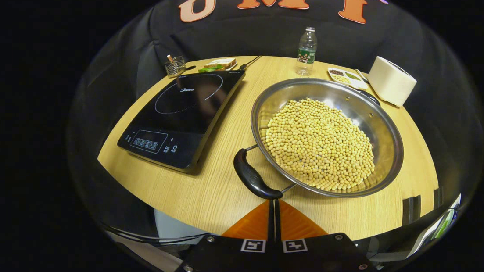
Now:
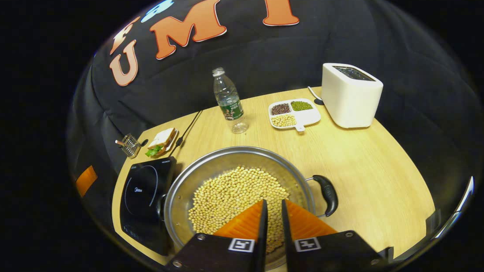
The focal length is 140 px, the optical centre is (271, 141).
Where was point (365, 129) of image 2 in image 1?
[396, 108]
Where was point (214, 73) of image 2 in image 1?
[307, 29]
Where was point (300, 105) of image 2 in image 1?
[352, 76]
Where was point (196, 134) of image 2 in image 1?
[258, 67]
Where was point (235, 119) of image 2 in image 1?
[308, 63]
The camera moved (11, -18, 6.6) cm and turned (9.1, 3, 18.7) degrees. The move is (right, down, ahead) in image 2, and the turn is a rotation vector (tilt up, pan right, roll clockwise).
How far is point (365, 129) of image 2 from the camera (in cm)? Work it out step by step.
Same point in image 1: (396, 108)
Lens distortion: too large to triangulate
Depth by eye: about 34.4 cm
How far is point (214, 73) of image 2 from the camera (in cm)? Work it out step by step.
Same point in image 1: (307, 29)
Lens distortion: too large to triangulate
Depth by eye: about 28.9 cm
